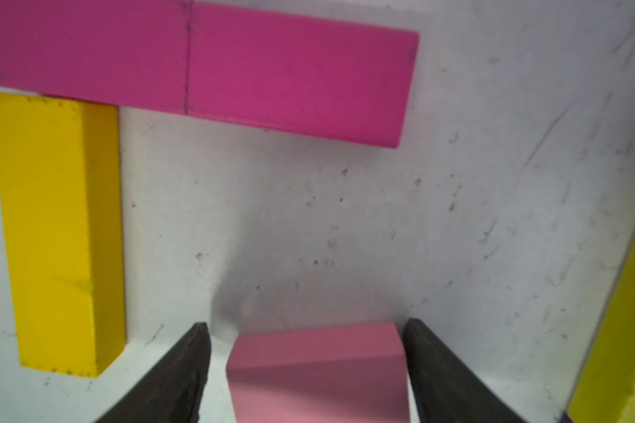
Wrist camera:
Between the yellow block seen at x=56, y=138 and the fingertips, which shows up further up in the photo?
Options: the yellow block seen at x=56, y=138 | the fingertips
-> the yellow block seen at x=56, y=138
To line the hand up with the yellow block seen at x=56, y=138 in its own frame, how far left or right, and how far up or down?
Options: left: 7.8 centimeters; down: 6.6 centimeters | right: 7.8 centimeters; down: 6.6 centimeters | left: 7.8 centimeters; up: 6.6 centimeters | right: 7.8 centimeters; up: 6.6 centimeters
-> left: 7.8 centimeters; up: 6.6 centimeters
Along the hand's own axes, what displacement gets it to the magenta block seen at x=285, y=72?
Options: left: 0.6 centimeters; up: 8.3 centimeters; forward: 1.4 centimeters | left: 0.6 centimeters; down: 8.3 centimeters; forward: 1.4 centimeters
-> left: 0.6 centimeters; up: 8.3 centimeters; forward: 1.4 centimeters
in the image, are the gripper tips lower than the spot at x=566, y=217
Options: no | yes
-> yes
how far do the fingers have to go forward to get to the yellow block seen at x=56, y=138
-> 1.4 centimeters
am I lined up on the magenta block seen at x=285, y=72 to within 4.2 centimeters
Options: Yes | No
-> No
